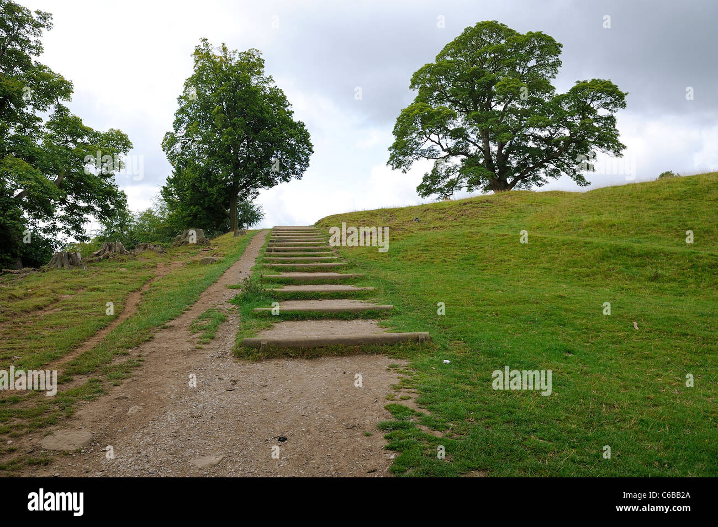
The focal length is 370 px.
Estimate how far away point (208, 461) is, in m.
3.707
